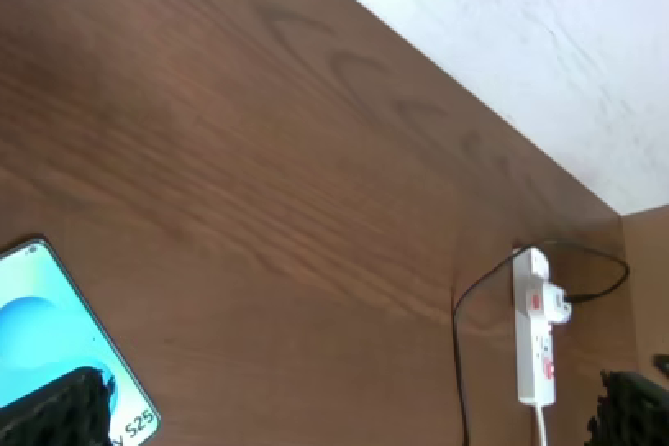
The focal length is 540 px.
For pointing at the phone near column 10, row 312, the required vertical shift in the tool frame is down.
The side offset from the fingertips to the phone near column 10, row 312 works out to 19.7 centimeters left.
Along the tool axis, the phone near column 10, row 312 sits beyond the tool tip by 17.7 centimeters.
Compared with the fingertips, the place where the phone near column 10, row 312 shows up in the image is higher.
